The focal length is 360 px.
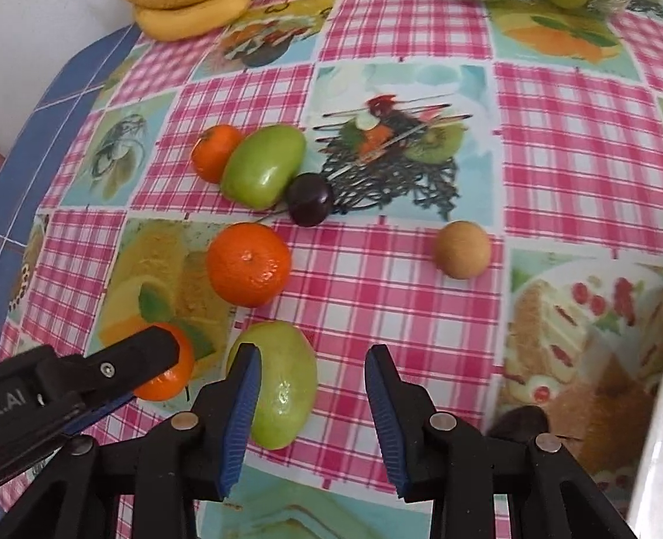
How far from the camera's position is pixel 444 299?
0.159 meters

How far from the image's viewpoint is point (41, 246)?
267mm

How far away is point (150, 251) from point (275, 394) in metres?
0.145

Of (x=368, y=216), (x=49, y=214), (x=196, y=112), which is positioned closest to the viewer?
(x=368, y=216)

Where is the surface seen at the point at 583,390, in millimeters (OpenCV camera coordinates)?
(114, 55, 126)

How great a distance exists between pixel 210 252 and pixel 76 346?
153 mm

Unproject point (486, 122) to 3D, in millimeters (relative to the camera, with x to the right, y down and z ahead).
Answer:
(90, -83, 180)

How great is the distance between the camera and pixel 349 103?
0.693 ft

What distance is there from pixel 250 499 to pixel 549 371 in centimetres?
15.2

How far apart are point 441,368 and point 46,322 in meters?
0.298

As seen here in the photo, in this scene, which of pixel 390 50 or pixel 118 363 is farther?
pixel 390 50

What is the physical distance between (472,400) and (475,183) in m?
0.106

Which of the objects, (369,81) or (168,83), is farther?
(168,83)

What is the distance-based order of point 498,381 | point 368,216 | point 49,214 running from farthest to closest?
point 49,214 > point 368,216 > point 498,381

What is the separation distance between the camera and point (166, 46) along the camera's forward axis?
32.5cm

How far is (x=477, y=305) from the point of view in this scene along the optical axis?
154 mm

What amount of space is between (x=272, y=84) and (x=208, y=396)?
226mm

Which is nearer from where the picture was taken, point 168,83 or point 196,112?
point 196,112

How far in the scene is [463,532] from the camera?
0.151 feet

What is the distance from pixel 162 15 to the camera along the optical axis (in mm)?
293

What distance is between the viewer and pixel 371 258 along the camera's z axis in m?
0.175

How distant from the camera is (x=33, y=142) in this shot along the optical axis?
14.75 inches

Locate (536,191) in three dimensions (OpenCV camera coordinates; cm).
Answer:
(10.7, -3.9, 16.2)
